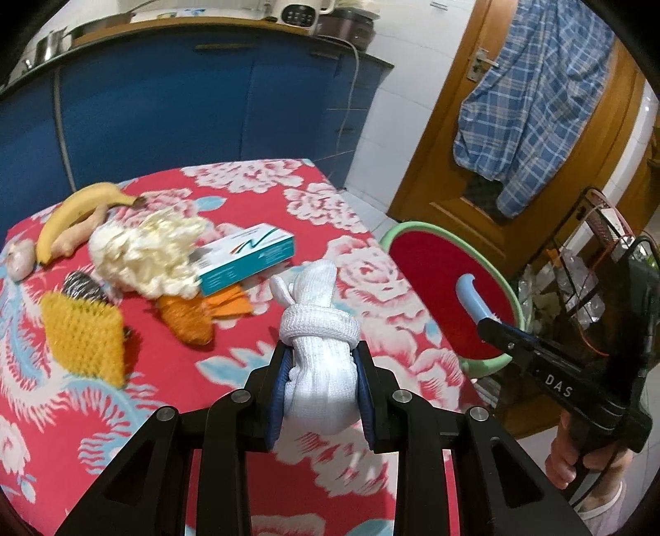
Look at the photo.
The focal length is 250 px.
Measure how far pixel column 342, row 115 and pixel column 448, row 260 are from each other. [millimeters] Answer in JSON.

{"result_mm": 834}

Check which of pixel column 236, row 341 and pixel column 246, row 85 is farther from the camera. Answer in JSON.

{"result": "pixel column 246, row 85"}

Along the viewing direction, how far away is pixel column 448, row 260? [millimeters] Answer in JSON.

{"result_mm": 408}

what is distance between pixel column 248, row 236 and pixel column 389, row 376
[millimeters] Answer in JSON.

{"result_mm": 169}

